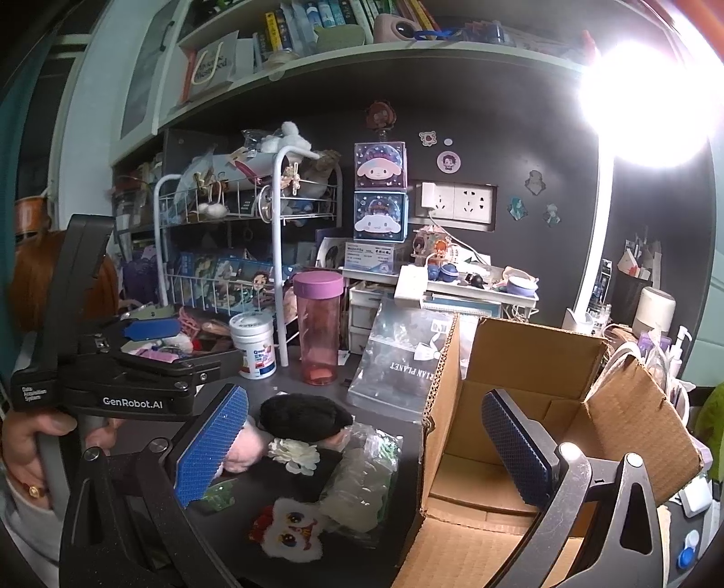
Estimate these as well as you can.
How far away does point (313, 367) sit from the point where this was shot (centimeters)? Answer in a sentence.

The range from the camera to point (313, 367) is 41.3 centimeters.

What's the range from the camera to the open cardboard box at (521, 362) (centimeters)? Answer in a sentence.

Seen from the camera, the open cardboard box at (521, 362) lies at a depth of 21.8 centimeters.

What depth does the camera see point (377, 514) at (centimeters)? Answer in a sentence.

Seen from the camera, point (377, 514) lies at a depth of 18.9 centimeters.

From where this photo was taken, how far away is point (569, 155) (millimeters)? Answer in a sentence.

The camera sees point (569, 155) at a depth of 397 millimeters.

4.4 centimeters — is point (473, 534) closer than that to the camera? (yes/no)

no

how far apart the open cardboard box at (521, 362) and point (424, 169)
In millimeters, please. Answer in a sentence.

Going straight from the open cardboard box at (521, 362) to point (424, 169) covers 462 millimeters.

